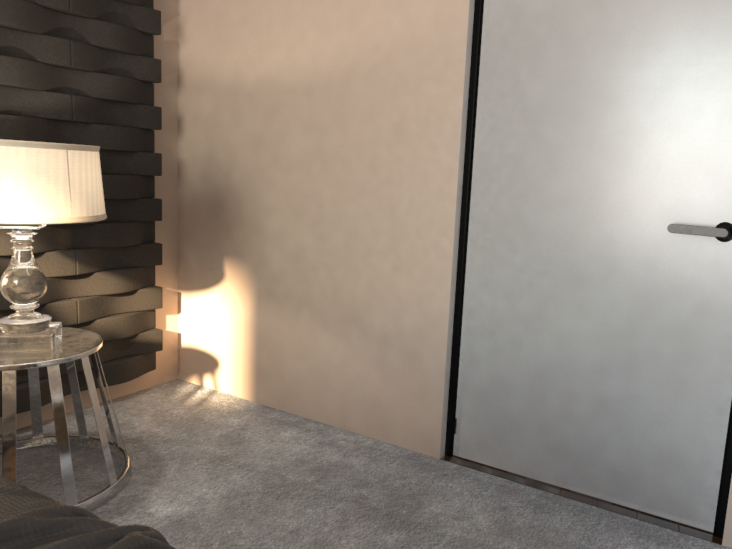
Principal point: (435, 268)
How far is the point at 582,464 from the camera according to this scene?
220 centimetres

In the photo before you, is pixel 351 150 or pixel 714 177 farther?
pixel 351 150

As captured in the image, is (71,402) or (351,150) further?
(71,402)

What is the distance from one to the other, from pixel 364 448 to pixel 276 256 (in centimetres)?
89

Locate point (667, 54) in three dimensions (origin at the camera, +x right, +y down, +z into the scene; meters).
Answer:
(0.71, -0.66, 1.93)

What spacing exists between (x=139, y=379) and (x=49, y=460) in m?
0.71

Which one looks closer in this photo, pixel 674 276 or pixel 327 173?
pixel 674 276

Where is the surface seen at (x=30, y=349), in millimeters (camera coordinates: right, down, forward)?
(-1230, 246, 1910)

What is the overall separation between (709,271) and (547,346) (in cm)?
59

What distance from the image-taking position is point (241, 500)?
204 centimetres

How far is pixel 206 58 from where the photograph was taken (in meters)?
2.79

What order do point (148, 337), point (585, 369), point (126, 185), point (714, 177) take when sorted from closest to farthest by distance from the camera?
point (714, 177), point (585, 369), point (126, 185), point (148, 337)

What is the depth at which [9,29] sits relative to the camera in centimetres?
220

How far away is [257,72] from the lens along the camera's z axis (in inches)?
105

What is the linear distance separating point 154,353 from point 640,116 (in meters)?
2.33

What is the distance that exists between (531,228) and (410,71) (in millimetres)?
731

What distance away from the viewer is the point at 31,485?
2.05 meters

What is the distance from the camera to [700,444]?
2.00 m

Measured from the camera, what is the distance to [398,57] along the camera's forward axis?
2.33m

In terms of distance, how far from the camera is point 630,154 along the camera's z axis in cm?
202

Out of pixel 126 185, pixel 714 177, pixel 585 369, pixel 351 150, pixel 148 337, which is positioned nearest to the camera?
pixel 714 177

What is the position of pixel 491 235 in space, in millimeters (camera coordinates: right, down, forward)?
(204, -119, 2279)

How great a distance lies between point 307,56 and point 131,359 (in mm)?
1517
